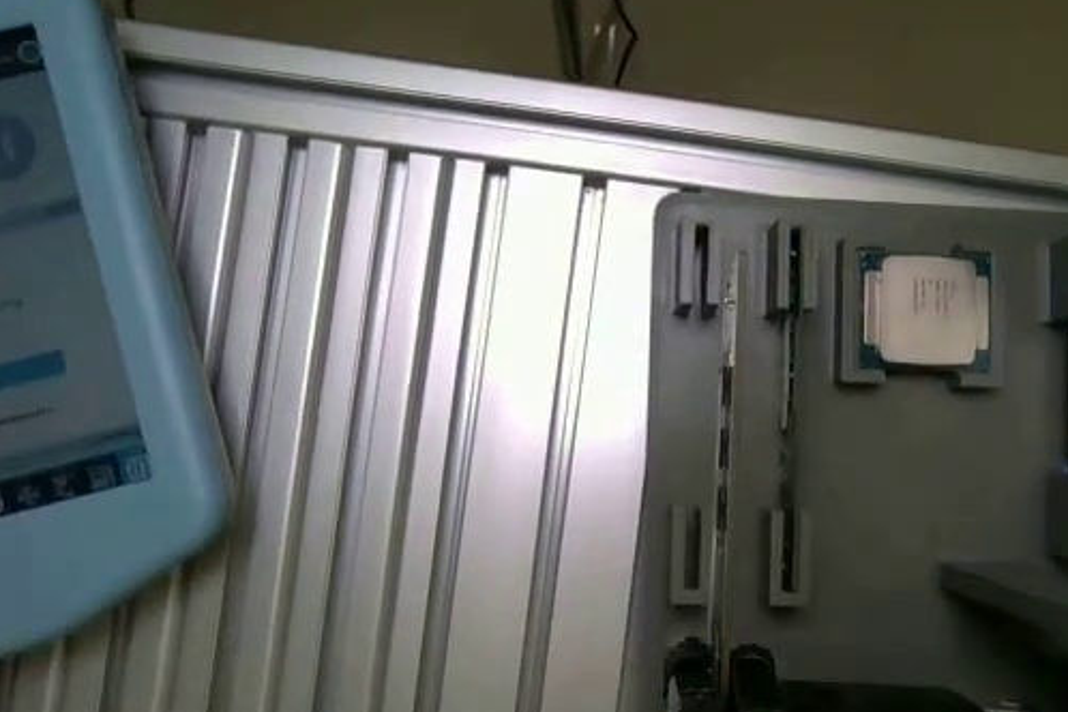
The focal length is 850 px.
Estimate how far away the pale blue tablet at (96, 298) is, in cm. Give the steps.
True size ≈ 21.0 cm
Opposite edges: (96, 1), (96, 614)
Size in the image = 614 - 1 = 613 px
Depth = focal length · true size / size in the image = 850 · 21.0 / 613 = 29.1 cm
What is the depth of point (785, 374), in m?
0.322
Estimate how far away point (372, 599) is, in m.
0.325
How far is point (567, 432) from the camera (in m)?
0.334
